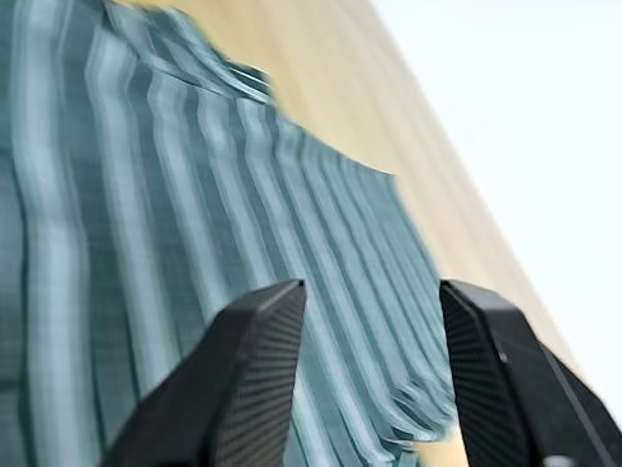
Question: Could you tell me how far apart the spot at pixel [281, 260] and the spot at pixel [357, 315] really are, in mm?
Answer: Looks like 75 mm.

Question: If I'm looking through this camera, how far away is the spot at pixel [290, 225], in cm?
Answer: It's roughly 27.0 cm from the lens.

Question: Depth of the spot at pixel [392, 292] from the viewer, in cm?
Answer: About 32.6 cm from the camera.

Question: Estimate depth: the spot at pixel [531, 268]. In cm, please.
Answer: Close to 66.2 cm.

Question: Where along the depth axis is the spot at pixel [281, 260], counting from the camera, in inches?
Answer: The spot at pixel [281, 260] sits about 9.6 in away.

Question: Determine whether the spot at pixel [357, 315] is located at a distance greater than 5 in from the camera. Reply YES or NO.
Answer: YES

